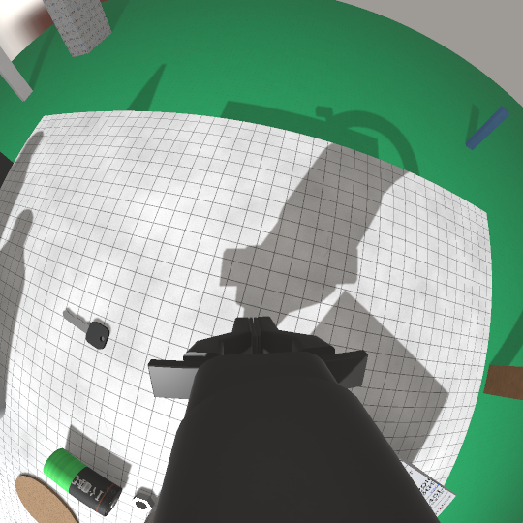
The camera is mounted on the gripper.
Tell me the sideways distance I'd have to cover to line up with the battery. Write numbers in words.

five inches left

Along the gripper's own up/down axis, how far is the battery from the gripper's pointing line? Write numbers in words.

five inches down

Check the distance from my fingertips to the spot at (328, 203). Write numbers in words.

five inches

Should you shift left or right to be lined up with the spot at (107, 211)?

left

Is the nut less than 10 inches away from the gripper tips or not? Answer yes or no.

yes

